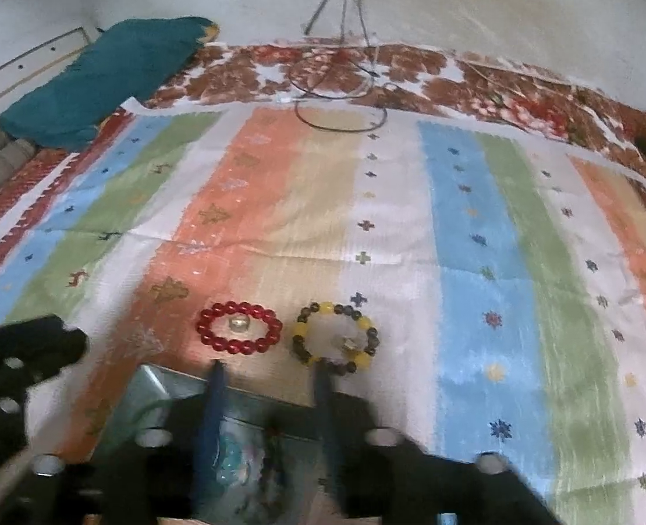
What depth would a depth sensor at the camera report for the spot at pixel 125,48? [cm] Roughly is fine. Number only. 73
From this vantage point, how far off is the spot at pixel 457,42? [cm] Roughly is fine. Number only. 80
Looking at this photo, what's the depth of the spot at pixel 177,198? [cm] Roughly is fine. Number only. 46
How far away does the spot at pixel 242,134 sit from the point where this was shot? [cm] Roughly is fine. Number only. 59
